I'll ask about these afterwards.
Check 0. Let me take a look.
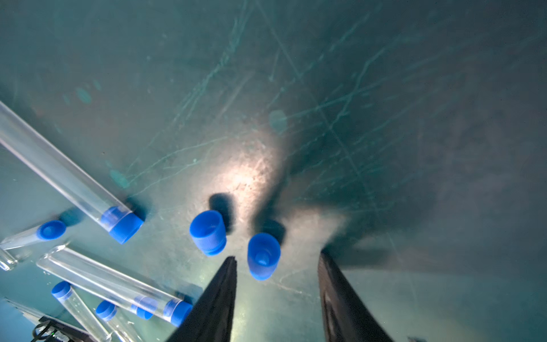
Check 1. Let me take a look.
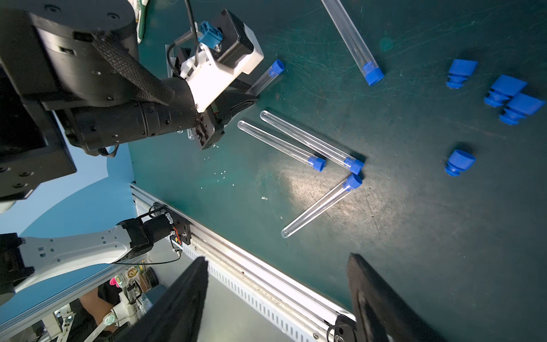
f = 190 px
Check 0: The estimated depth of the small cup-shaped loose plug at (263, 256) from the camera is 8.8cm.
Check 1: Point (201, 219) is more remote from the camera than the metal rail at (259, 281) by 9.2cm.
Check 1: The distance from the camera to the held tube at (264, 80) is 28.4cm.
